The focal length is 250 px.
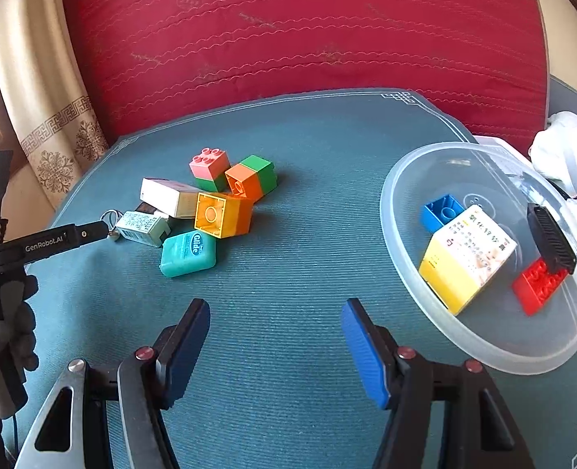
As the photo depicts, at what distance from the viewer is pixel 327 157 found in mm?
295

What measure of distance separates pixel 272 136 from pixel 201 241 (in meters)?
0.224

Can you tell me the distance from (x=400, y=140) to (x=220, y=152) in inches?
9.33

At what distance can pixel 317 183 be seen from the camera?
0.262 meters

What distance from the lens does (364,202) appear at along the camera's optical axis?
9.11 inches

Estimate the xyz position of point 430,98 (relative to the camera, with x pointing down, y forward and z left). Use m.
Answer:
(-0.382, 0.555, -0.407)

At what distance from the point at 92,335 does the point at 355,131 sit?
40.9 centimetres

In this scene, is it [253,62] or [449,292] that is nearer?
[449,292]

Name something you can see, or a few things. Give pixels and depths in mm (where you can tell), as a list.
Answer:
- yellow box [464, 261]: 118 mm
- blue brick [441, 212]: 173 mm
- black clip [552, 240]
- red quilted cushion [300, 40]: 480 mm
- clear bowl [484, 351]
- red brick [538, 285]

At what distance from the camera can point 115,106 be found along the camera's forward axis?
54.5cm

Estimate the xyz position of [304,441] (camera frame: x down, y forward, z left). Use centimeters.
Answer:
(11.7, 10.7, -1.1)

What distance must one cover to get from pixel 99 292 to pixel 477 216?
334mm

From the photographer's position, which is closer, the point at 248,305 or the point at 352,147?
the point at 248,305

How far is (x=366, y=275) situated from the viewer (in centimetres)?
17.8

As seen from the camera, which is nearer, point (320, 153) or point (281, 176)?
point (281, 176)

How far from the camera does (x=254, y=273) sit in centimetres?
19.5

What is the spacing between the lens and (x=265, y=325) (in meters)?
0.163

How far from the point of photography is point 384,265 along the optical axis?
18.0 cm
